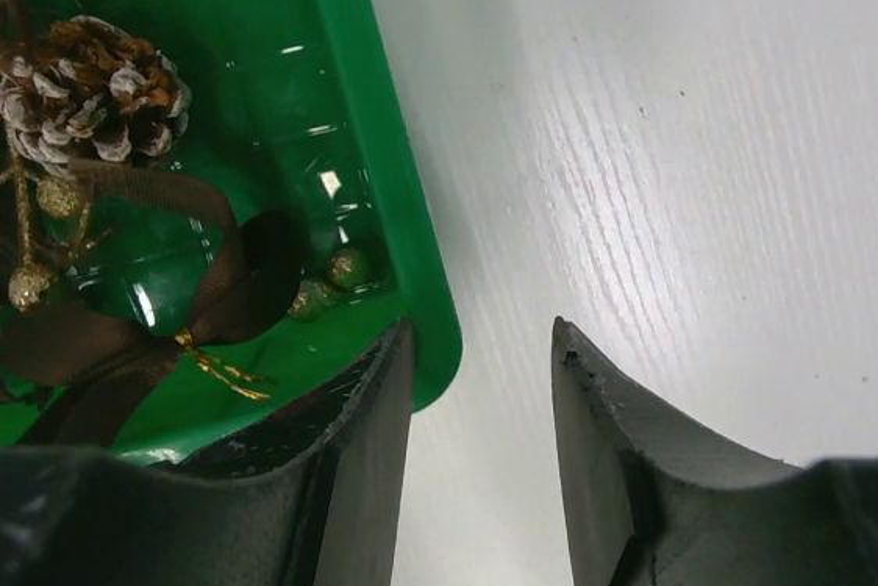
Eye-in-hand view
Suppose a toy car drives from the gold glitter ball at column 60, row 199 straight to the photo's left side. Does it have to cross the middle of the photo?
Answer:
no
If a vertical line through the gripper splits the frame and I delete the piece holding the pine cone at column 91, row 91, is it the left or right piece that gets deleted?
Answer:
left
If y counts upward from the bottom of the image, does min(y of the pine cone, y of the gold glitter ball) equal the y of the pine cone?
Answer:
no
